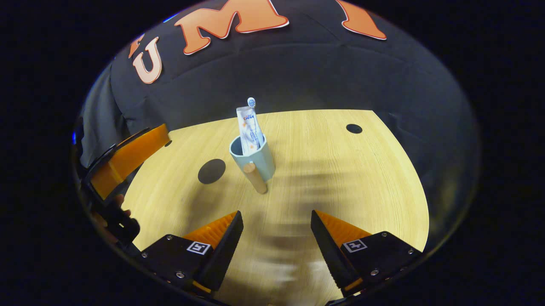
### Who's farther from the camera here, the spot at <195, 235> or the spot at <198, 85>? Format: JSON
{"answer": "spot at <198, 85>"}

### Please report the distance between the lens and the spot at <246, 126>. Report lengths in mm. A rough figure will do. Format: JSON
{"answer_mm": 244}

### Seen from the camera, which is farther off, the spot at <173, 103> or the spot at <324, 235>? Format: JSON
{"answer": "spot at <173, 103>"}

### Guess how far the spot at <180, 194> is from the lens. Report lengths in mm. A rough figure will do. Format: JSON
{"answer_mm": 319}

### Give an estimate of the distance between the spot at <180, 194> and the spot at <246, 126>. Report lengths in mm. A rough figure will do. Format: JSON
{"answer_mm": 301}

